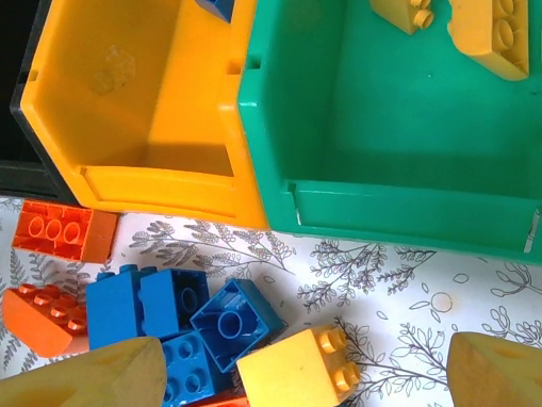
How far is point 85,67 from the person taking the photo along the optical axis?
22.6 cm

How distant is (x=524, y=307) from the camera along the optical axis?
0.169 m

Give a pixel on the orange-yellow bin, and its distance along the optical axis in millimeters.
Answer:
[140,169], 214 millimeters

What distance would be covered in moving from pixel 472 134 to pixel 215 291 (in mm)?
156

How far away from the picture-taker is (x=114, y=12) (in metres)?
0.239

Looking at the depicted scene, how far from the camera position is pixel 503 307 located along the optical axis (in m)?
0.172

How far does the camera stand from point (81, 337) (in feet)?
0.771

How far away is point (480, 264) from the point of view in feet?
0.588

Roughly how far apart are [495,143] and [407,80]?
5.4cm

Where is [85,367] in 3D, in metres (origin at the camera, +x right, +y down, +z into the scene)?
(-0.034, 0.030, 0.078)

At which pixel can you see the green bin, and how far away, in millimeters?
(406, 207), 156 millimeters

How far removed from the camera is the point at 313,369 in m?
0.171

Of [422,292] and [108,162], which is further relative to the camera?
[108,162]

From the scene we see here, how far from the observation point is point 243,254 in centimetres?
23.1

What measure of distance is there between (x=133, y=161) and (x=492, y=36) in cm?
20.6

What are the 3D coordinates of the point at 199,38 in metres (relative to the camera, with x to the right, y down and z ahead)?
(-0.046, -0.107, 0.272)

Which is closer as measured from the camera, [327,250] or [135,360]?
[135,360]

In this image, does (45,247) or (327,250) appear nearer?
(327,250)

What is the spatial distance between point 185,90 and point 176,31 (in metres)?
0.046
